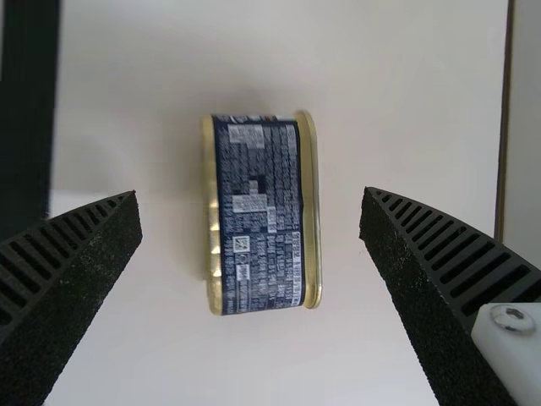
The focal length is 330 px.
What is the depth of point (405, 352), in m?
0.239
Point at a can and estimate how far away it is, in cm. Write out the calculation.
Pixel: (258, 216)
Edge pixels: (257, 116), (264, 309)
Size in pixels = √((264 - 257)² + (309 - 116)²) = 193 px
Physical size ≈ 8.4 cm
Depth = focal length × physical size / size in pixels = 330 × 8.4 / 193 = 14.4 cm
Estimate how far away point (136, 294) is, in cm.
17.8
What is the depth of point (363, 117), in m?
0.216
